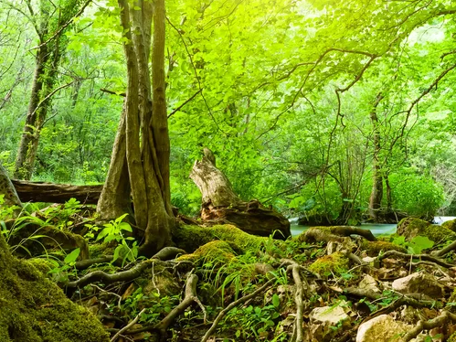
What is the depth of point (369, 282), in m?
2.625
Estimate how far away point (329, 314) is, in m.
2.236
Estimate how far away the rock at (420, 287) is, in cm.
235.5
